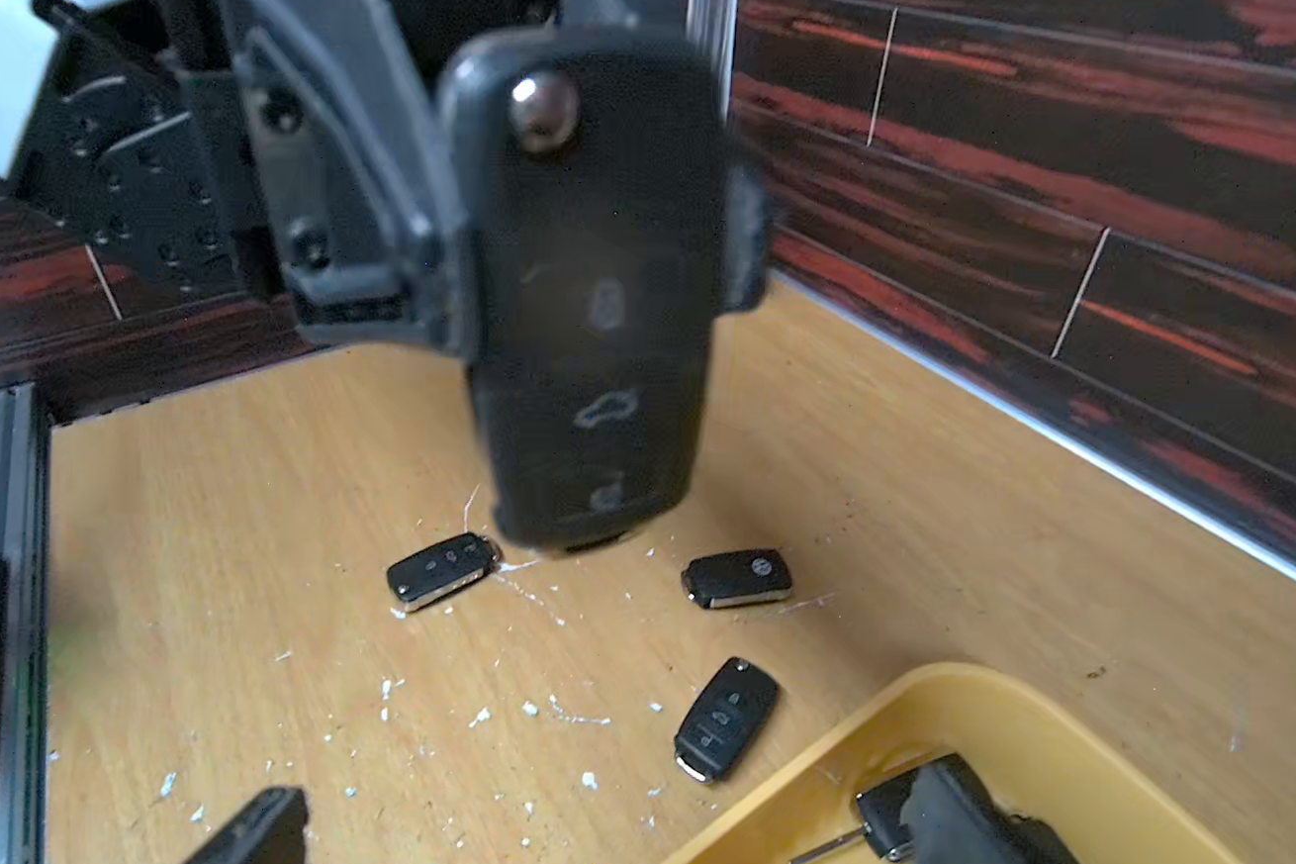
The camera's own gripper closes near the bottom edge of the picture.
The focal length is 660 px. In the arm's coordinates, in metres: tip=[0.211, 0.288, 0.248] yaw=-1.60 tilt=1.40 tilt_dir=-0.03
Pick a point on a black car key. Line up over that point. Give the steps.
Black car key: at (732, 709)
Spot straight below the gripper: below the picture
Gap right in the picture ≈ 0.076 m
Gap up in the picture ≈ 0.160 m
Picture right, in the arm's axes = (cos(yaw), sin(yaw)) = (cos(-1.60), sin(-1.60)) = (-0.029, -1.000)
Picture up, in the arm's axes = (-sin(yaw), cos(yaw)) = (1.000, -0.029)
Move = gap right · picture right + gap up · picture up = 0.076 · (-0.029, -1.000) + 0.160 · (1.000, -0.029) = (0.158, -0.081) m
New position = tip + move = (0.211, 0.288) + (0.158, -0.081) = (0.369, 0.207) m
Length of the move = √(0.158² + (-0.081)²) = 0.178 m
Lined up already (within 0.02 m)? 0.178 ≥ 0.02, so no
